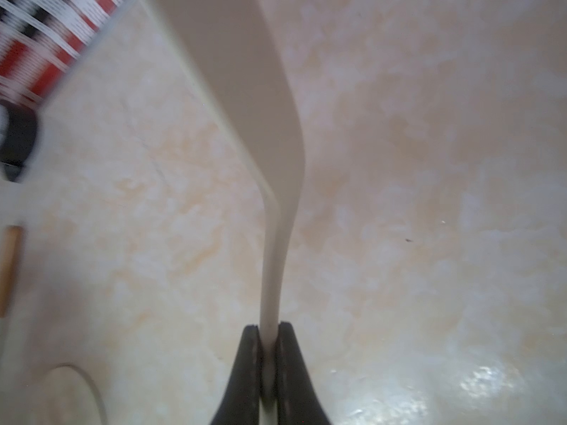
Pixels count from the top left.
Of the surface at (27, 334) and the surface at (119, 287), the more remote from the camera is the surface at (27, 334).
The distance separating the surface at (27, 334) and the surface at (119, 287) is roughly 19.6 cm.
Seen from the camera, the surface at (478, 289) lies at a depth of 17.0 cm.
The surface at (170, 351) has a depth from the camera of 23.9 cm.
